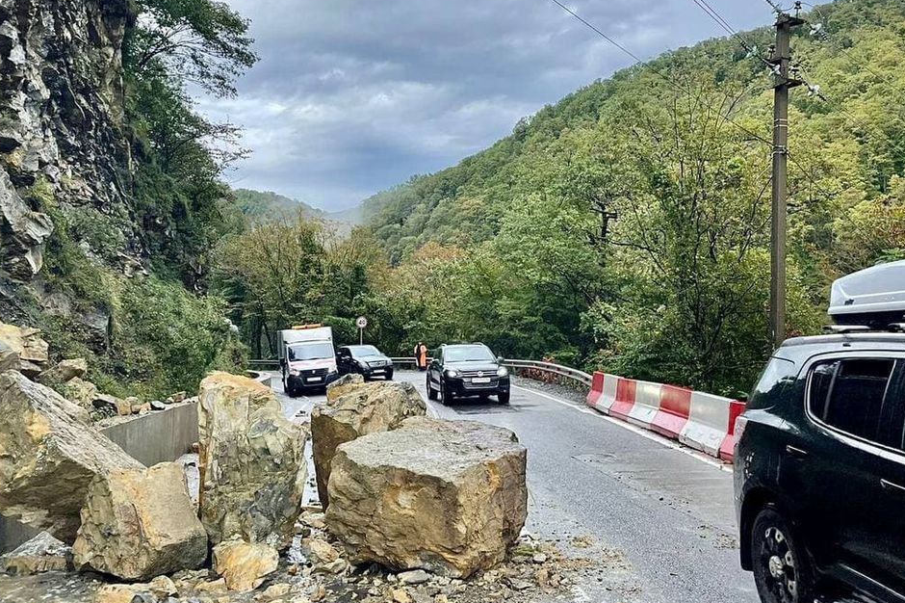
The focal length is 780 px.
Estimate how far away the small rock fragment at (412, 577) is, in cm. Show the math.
Endpoints: (397, 579), (431, 575)
Real size ≈ 28.0 cm
Size in pixels = sqrt((431 - 397)^2 + (579 - 575)^2) = 34 px
Depth = focal length * real size / size in pixels = 780 * 28.0 / 34 = 642.4 cm
